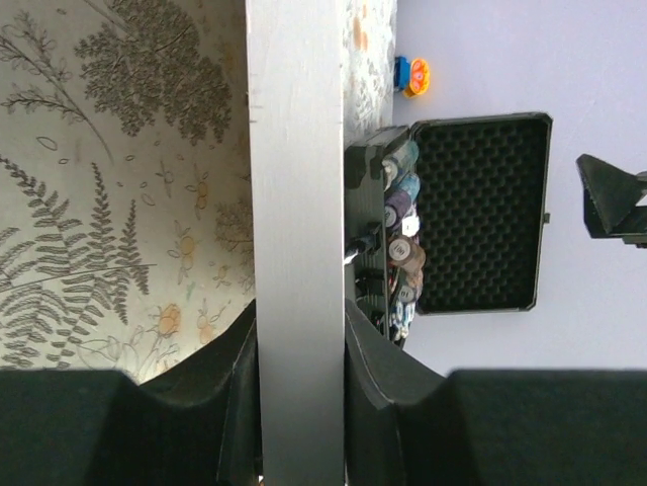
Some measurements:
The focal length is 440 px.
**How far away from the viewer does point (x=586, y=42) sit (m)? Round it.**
0.75 meters

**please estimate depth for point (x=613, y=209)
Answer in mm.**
408 millimeters

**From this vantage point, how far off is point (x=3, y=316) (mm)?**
153 millimeters

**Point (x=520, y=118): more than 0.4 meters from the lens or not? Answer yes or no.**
yes

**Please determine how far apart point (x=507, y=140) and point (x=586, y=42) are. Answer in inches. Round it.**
10 inches

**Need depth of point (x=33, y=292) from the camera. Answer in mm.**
164 millimeters

